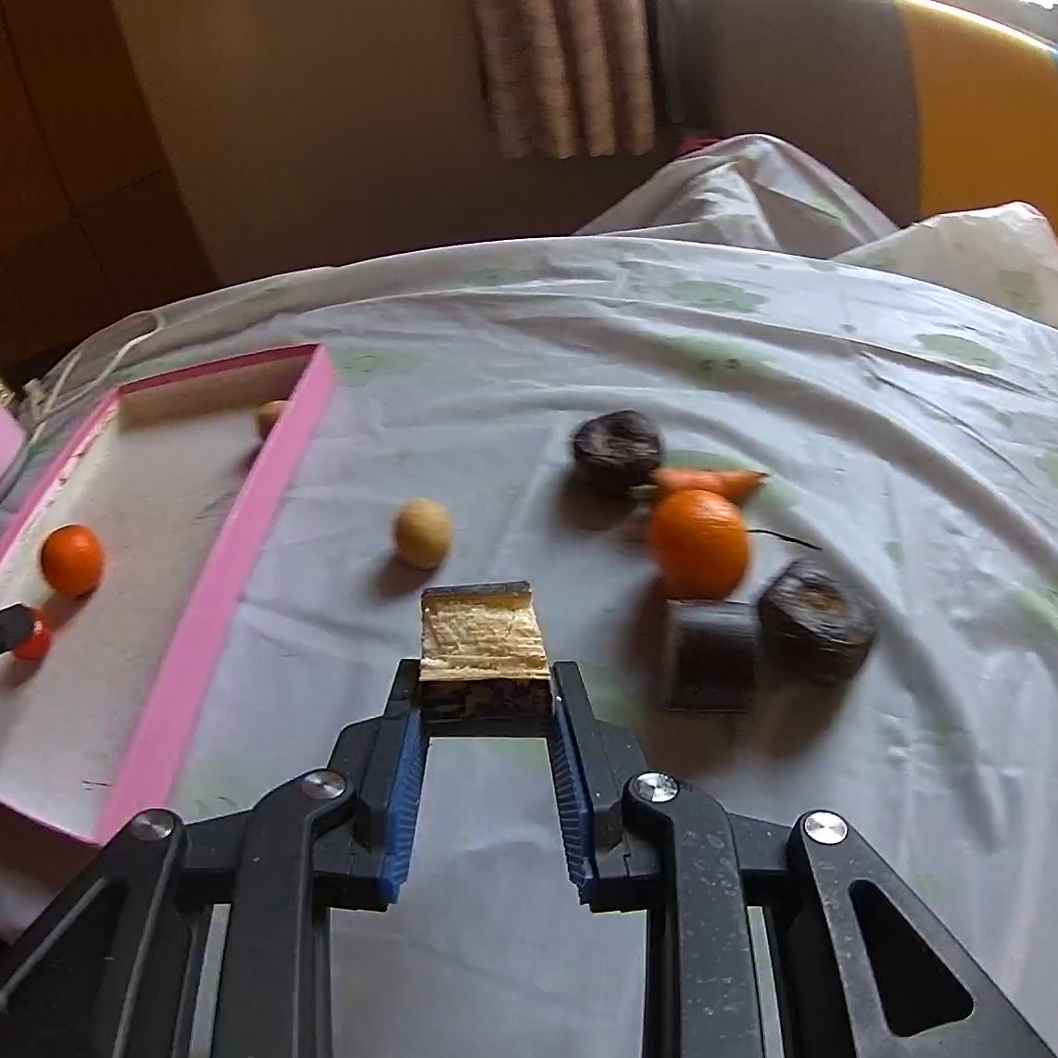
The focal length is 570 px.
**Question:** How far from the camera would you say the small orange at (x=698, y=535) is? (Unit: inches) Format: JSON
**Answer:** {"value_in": 7}

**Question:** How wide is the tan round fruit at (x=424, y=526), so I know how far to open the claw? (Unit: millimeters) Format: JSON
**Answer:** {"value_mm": 24}

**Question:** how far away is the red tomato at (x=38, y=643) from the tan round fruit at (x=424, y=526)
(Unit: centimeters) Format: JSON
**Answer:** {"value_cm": 21}

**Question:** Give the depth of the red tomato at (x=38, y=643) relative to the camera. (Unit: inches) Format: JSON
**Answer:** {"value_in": 9}

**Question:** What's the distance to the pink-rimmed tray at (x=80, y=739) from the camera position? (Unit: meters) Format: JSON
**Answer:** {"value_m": 0.19}

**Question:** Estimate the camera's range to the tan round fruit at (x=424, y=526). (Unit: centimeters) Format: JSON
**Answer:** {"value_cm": 23}

